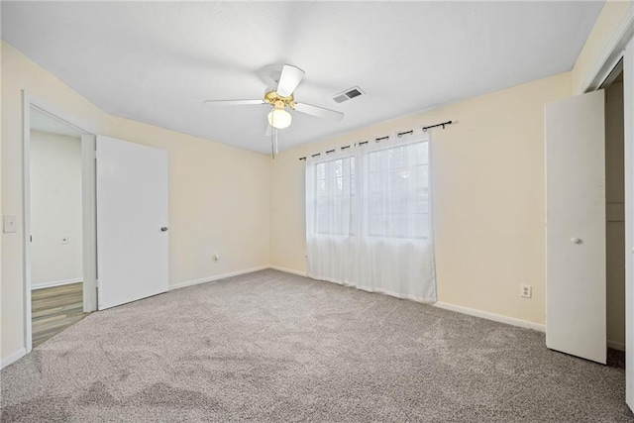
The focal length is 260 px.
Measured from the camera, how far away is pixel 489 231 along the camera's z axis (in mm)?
2633

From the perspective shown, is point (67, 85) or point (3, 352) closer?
point (3, 352)

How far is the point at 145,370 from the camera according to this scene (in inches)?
69.1

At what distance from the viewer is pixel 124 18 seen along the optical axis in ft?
5.24

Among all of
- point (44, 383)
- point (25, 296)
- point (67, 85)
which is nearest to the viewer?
point (44, 383)

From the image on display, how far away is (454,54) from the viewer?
1.99 m

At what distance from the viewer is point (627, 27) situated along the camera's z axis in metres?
1.30

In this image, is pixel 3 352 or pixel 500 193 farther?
pixel 500 193

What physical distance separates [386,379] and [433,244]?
5.81 ft

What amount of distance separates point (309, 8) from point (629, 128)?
73.4 inches

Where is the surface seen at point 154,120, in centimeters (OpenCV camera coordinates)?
(-209, -117, 334)

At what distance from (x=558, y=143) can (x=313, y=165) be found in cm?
296

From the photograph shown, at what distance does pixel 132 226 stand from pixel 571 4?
4334mm

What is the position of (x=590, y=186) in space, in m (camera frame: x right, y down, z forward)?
(1.93, -0.17, 1.83)

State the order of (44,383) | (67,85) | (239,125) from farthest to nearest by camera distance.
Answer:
(239,125), (67,85), (44,383)

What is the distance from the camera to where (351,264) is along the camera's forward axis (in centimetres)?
379

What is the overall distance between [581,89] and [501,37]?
0.82 metres

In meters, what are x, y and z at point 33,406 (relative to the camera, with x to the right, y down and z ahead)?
(-1.56, 1.07, 1.43)

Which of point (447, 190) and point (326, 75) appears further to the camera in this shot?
point (447, 190)

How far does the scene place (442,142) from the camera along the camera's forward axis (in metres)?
2.93

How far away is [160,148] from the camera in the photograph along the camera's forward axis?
364 cm

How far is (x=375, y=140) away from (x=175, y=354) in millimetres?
3129

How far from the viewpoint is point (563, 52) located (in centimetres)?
196
